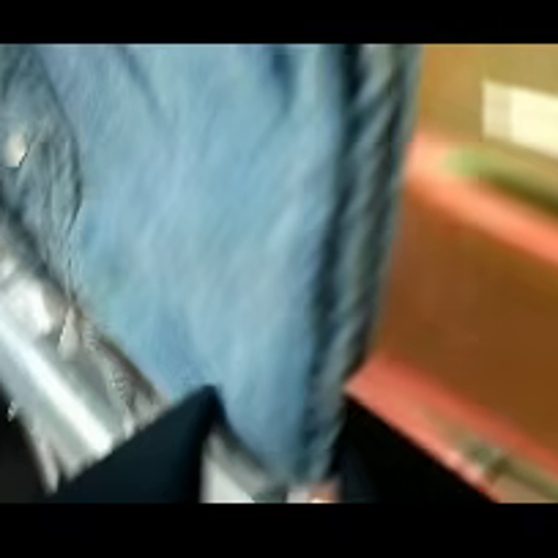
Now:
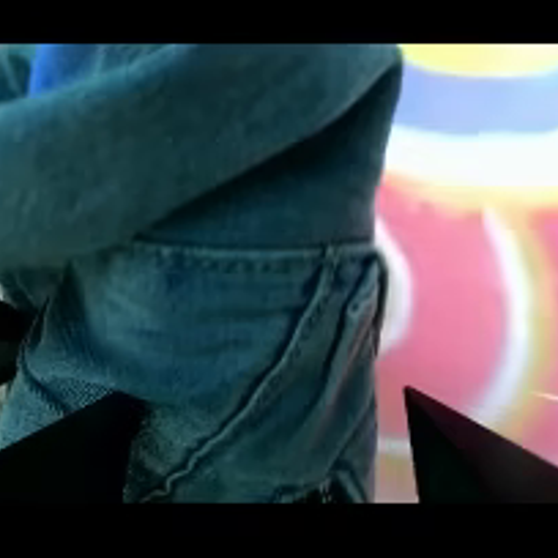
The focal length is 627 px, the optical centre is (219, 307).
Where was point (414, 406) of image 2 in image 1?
on the gripper
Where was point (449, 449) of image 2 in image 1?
on the gripper
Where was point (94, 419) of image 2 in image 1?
on the gripper
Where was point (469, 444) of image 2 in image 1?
on the gripper
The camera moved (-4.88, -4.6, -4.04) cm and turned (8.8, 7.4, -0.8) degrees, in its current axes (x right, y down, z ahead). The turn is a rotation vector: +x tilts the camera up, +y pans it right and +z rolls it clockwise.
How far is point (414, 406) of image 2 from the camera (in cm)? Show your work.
Match in image 1: it moves with the camera, so can't triangulate
Estimated depth ~ 15.5 cm
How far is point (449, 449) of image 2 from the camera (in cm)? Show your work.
Match in image 1: it moves with the camera, so can't triangulate
Estimated depth ~ 13.2 cm
